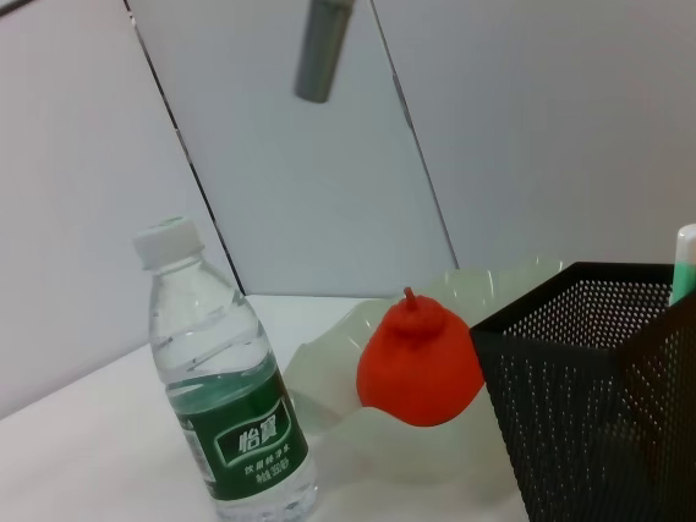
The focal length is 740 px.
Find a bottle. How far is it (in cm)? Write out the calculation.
Position in the image: (215, 363)
Edge pixels: (167, 395), (272, 354)
Size in the image = sqrt((272 - 167)^2 + (395 - 354)^2) = 113 px
Physical size ≈ 5.8 cm
Depth = focal length * physical size / size in the image = 740 * 5.8 / 113 = 38.0 cm
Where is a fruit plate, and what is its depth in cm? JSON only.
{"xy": [458, 448], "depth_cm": 38.1}
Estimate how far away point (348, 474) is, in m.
0.439
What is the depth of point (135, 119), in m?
0.892
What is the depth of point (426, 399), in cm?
44.6
